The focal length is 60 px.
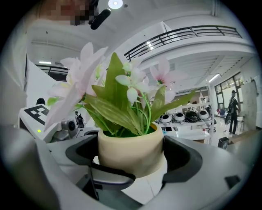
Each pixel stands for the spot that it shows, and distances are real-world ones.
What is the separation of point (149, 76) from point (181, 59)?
141.0cm

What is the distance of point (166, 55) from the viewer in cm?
123.4

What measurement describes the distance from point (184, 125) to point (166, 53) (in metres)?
1.852

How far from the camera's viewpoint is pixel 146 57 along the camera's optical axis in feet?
4.831

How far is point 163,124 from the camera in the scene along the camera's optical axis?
1.475 meters

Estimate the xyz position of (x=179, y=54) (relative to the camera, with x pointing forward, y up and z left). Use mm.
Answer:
(1041, 1236, -1207)

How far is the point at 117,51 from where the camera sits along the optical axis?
3226 millimetres

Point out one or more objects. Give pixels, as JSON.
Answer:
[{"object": "cream flower pot", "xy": [131, 149]}]

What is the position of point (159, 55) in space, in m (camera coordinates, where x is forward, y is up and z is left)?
(1.336, 1.350, -0.781)

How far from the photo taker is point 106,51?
118.84 inches

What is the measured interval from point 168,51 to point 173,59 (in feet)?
0.887

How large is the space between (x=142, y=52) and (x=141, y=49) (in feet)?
0.782

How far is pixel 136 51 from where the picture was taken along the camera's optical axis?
6.509 ft

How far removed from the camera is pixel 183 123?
3.695ft

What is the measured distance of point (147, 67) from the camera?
5.156ft
